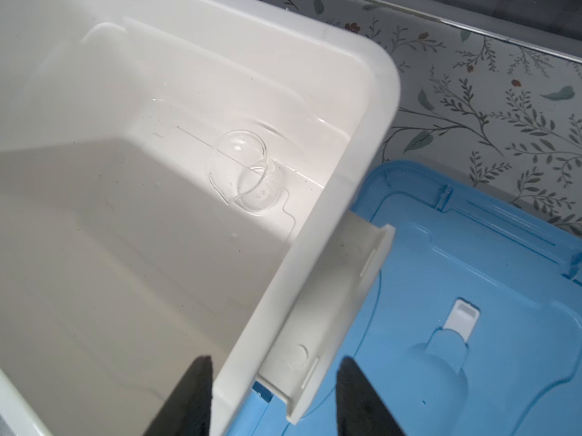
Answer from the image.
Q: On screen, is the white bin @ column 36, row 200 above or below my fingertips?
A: In the 2D image, the white bin @ column 36, row 200 is above the fingertips.
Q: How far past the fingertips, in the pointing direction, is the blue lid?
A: About 7.8 centimeters along the axis.
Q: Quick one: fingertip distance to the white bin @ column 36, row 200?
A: approx 34.8 centimeters
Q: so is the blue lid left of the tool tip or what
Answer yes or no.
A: no
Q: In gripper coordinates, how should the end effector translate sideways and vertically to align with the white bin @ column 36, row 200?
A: It's 24.9 centimeters left and 6.5 centimeters down.
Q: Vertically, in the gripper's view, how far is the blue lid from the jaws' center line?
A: 14.3 centimeters down.
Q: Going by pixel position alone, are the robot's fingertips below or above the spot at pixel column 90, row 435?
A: The robot's fingertips appear above the spot at pixel column 90, row 435 in the image.
